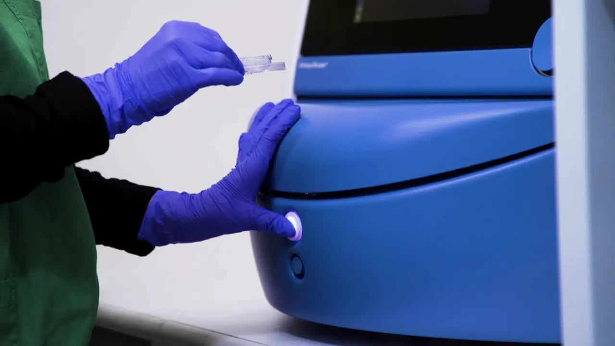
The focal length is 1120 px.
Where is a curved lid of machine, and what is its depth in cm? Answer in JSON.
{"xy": [403, 140], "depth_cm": 114.4}
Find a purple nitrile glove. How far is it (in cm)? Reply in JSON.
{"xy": [227, 192], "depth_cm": 131.8}
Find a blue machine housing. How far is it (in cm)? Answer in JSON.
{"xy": [421, 195], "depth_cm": 113.3}
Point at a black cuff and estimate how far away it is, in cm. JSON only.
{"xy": [76, 117], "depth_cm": 112.3}
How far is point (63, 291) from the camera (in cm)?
124.3
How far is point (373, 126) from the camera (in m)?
1.170
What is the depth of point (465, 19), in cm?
120.9
